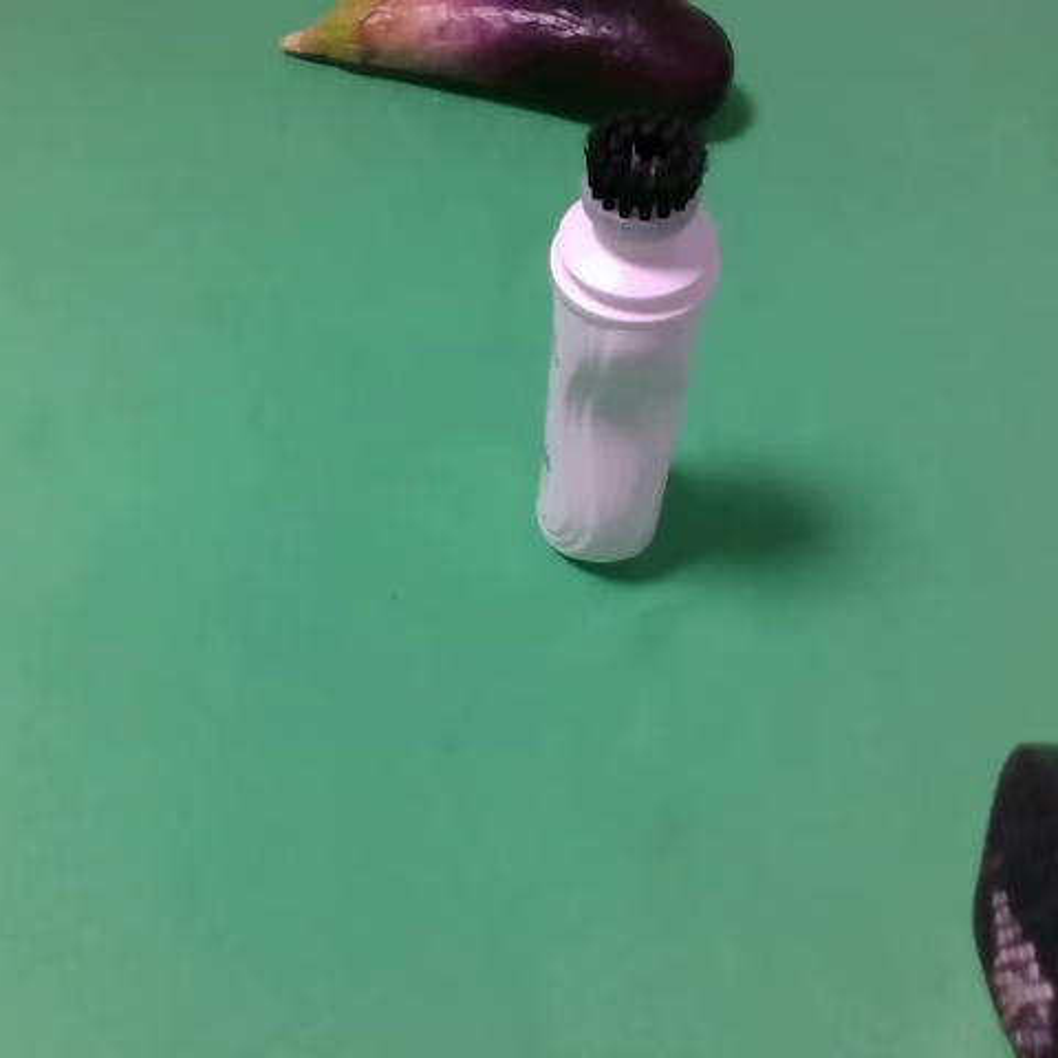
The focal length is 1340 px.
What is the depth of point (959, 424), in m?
0.432
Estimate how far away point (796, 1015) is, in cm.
32.6
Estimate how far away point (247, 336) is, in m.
0.456
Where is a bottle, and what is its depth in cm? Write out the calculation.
Pixel: (633, 247)
Edges: (554, 335), (695, 342)
Span in pixels = √((695 − 554)² + (342 − 335)²) = 141 px
True span ≈ 3.4 cm
Distance from the camera = focal length × true span / span in pixels = 1340 × 3.4 / 141 = 32.3 cm
